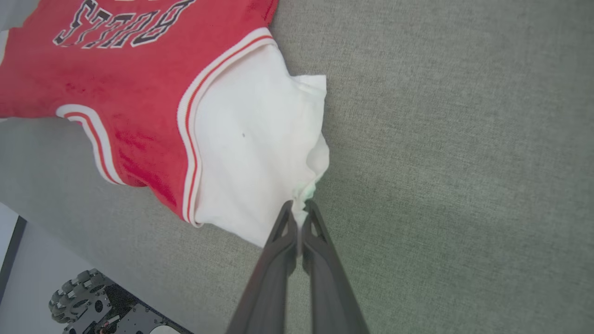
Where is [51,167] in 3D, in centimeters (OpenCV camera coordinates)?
(-27.9, 0.1, 25.1)

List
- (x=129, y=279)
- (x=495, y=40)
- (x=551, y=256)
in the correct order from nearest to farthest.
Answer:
(x=551, y=256) → (x=495, y=40) → (x=129, y=279)

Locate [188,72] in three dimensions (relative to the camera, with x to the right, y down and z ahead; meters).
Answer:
(-0.075, -0.066, 0.160)

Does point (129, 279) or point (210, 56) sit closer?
point (210, 56)

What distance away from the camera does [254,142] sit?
5.51 inches

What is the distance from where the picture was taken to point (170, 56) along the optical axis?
0.170 metres

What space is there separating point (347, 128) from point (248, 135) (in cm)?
6.8

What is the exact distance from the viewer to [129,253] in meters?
0.198

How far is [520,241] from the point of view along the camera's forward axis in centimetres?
12.3

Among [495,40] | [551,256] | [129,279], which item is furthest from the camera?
[129,279]

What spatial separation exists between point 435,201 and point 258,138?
11.4cm

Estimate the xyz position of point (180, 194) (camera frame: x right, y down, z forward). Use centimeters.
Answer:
(-7.9, 1.9, 15.7)

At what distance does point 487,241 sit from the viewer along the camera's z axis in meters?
0.127

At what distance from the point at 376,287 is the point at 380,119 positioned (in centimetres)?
10.7

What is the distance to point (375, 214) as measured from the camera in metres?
0.146

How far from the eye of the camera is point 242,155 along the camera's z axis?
14.0 centimetres

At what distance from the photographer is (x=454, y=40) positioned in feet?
0.491

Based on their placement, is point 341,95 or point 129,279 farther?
point 129,279

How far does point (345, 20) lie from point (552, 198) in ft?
0.565

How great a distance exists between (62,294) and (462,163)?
2.320 ft

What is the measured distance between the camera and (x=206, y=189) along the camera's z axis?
153 millimetres

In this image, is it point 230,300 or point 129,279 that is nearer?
point 230,300

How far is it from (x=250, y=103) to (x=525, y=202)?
17.1cm
